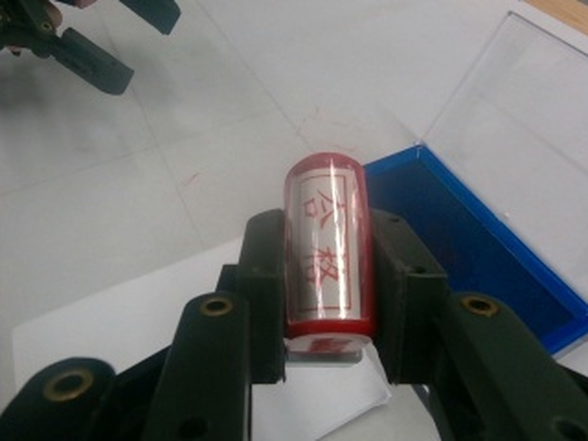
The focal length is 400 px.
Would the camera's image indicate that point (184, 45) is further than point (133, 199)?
Yes

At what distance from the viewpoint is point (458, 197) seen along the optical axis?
0.23m

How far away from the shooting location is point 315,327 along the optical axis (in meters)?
0.08

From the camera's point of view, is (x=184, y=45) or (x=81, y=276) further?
(x=184, y=45)

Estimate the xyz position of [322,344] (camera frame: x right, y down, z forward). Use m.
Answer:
(0.006, 0.027, 0.087)

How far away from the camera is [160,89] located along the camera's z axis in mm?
307

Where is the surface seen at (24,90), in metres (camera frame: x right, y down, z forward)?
(-0.208, -0.100, 0.303)

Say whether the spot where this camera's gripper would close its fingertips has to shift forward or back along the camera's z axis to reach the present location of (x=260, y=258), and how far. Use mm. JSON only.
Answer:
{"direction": "back", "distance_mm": 31}

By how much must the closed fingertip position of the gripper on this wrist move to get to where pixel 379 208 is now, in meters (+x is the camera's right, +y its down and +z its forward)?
(0.040, -0.013, 0.110)

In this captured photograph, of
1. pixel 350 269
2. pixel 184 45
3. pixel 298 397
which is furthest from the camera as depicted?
pixel 184 45

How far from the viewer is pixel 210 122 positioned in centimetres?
28.5

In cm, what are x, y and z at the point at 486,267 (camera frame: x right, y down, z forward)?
(9.6, 2.3, 20.0)

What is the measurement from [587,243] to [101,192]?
288 millimetres

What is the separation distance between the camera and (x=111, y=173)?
25.5 cm

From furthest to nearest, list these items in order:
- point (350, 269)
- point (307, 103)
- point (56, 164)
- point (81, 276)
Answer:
point (307, 103) > point (56, 164) > point (81, 276) > point (350, 269)

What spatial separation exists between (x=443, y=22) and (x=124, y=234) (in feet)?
1.12

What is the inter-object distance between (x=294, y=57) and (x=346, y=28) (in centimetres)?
6.8

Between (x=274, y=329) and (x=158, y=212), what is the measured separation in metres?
0.18

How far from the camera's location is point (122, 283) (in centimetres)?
20.8

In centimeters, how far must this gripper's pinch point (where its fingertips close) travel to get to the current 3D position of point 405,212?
12.2

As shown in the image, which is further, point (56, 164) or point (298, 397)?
point (56, 164)

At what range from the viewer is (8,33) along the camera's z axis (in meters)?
0.20

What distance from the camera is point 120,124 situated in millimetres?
283

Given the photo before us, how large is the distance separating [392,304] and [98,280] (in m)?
0.18

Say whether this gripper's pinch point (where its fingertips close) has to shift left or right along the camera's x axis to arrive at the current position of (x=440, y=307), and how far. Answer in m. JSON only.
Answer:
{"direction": "right", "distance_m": 0.020}

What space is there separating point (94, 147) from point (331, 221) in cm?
23.4

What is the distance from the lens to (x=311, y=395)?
0.573 ft
